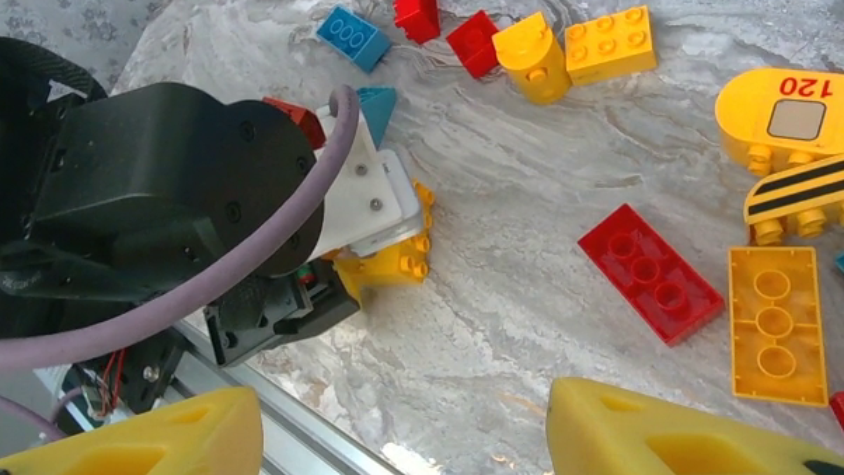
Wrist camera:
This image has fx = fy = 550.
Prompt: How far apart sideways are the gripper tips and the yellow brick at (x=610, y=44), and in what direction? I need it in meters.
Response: Just about 0.123 meters right.

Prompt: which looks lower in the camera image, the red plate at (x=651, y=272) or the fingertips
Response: In the camera image, the fingertips appear lower than the red plate at (x=651, y=272).

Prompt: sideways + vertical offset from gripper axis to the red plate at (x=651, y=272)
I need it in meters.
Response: To line the gripper up with the red plate at (x=651, y=272) in its own frame, it should move 0.120 meters right and 0.069 meters down.

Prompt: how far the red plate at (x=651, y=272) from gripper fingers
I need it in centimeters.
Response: approx 20.4 centimeters

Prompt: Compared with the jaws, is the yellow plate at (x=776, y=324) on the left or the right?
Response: Right, no doubt.

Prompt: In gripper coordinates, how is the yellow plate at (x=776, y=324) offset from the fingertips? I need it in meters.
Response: The gripper should go 0.156 meters right, 0.070 meters down and 0.111 meters forward.

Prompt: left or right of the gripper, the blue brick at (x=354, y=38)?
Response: Left, I think.

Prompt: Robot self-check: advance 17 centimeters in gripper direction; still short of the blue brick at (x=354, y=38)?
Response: yes

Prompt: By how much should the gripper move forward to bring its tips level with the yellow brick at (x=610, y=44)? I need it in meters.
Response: 0.252 meters or so.

